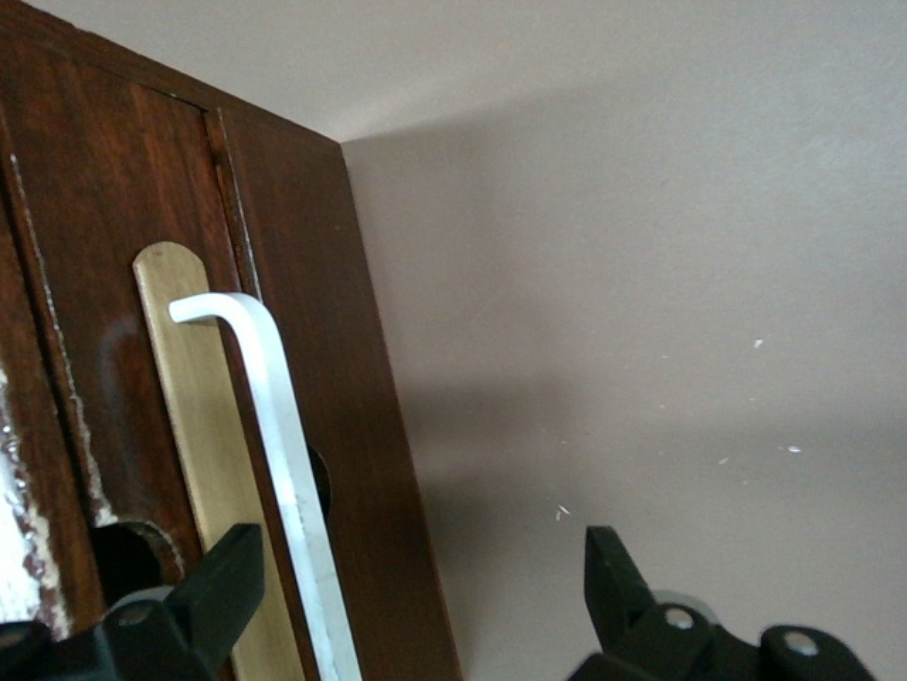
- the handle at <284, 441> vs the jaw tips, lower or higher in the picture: higher
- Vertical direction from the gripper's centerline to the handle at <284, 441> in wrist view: up
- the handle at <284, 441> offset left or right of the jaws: left: 45 mm
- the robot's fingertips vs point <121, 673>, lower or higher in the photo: higher
